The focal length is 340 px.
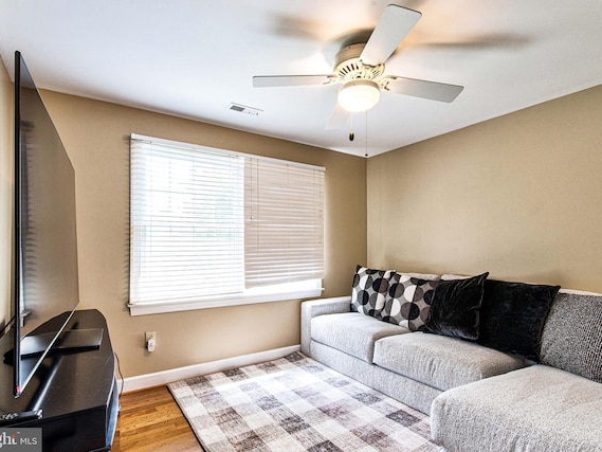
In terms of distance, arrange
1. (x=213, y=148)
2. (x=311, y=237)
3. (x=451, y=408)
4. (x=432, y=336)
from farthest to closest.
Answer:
(x=311, y=237) → (x=213, y=148) → (x=432, y=336) → (x=451, y=408)

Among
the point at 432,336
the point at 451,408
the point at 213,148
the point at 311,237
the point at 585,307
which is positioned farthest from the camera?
the point at 311,237

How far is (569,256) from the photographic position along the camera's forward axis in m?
2.45

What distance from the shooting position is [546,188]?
2601 millimetres

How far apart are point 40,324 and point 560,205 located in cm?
317

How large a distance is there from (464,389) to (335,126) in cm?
188

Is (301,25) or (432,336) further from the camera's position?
(432,336)

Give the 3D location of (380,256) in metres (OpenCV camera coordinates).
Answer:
(0.97, 0.37, 4.13)

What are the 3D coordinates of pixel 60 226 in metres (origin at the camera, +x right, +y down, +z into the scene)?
(-1.11, 0.00, 1.58)

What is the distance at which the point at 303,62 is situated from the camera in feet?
6.98

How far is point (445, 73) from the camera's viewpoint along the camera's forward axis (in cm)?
222

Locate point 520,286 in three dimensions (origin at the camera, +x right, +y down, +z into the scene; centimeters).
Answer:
(156, 43, 239)

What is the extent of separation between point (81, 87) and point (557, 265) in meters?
3.75

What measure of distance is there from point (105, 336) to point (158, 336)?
1.13 m

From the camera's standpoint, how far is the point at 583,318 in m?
1.98

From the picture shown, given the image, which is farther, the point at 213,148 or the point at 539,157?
the point at 213,148

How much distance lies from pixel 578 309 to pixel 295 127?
2.61 m

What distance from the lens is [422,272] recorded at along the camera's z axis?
141 inches

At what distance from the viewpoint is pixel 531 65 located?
6.89 ft

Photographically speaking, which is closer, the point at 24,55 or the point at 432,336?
the point at 24,55

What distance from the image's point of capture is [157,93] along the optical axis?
8.49 ft

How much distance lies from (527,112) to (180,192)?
2.97 m

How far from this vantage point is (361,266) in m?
4.11
